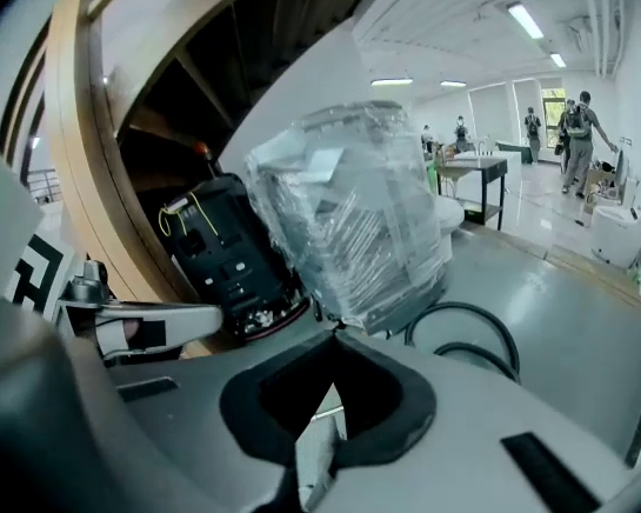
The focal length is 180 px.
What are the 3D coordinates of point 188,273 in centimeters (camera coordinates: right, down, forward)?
(-78.6, 11.0, 94.2)

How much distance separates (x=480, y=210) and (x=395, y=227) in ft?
4.86

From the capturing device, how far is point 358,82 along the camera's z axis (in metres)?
1.36

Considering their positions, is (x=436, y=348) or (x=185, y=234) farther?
(x=185, y=234)

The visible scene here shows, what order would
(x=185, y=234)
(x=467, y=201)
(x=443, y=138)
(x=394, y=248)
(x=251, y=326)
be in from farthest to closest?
(x=443, y=138)
(x=467, y=201)
(x=251, y=326)
(x=185, y=234)
(x=394, y=248)

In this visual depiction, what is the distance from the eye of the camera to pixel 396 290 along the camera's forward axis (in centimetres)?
71.9

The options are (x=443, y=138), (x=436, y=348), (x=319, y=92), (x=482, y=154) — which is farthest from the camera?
(x=443, y=138)

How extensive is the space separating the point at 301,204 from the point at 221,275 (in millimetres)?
771

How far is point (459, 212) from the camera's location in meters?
0.91

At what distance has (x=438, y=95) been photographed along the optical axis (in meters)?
3.02

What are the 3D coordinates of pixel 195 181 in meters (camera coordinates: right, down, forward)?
(-1.038, -0.596, 1.241)

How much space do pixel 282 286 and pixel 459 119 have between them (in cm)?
613.9

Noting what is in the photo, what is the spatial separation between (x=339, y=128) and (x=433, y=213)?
543 mm

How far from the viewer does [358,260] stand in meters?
0.61

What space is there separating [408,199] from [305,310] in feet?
3.27

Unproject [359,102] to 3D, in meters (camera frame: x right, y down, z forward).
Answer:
(0.114, -0.477, 0.433)

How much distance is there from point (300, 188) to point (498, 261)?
1389mm

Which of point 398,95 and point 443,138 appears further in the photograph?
point 443,138

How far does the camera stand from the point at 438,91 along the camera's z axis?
2919 mm

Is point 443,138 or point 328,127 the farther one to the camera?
point 443,138

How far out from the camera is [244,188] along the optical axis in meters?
0.99

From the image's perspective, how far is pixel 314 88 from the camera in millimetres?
1282

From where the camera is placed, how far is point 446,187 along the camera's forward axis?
1708 millimetres
